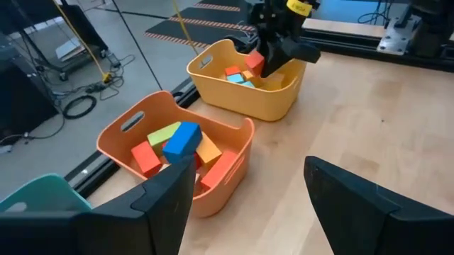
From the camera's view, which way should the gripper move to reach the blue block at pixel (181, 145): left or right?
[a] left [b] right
a
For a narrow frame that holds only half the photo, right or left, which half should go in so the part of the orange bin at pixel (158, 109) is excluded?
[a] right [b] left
a
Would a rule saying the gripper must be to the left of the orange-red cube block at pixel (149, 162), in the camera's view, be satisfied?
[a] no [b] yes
a
